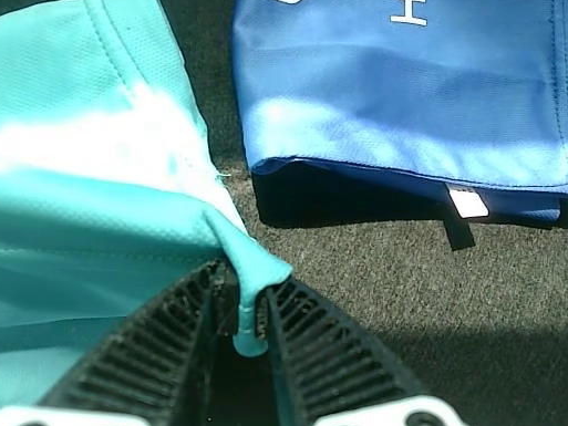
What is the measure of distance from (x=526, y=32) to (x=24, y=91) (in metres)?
0.235

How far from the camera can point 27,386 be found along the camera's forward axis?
0.167 metres

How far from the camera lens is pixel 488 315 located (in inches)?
9.46

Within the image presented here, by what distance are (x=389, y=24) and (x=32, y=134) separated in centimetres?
16.3

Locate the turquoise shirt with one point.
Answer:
(48, 172)

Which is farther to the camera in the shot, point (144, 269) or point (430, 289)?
point (430, 289)

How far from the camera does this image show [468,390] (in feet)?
0.759

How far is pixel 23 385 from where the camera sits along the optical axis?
167mm

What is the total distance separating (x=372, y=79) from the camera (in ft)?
0.726

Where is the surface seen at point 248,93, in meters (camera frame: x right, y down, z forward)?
(-0.015, -0.049, 0.205)

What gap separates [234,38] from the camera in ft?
0.710

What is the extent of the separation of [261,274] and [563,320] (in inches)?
7.31

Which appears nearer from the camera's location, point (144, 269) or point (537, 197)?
point (144, 269)

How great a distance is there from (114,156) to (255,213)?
0.067m

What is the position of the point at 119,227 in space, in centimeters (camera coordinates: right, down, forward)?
(-4.8, 0.4, 14.5)

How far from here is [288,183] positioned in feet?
0.748

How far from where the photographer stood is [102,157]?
181 millimetres

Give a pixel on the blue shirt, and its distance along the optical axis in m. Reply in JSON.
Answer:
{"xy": [412, 60], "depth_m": 0.234}

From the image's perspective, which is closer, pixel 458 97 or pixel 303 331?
pixel 303 331
